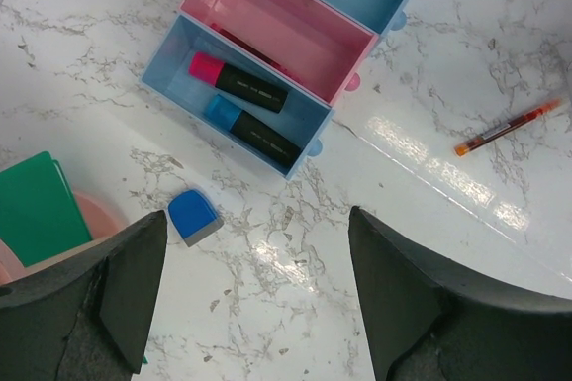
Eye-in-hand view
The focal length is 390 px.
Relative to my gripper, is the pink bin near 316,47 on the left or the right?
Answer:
Right.
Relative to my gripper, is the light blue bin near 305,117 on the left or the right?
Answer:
Right.
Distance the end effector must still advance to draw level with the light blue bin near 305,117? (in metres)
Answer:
Approx. 0.223m.
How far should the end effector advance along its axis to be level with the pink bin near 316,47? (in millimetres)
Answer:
Approx. 279mm.
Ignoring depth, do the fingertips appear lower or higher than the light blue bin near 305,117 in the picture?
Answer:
Lower.
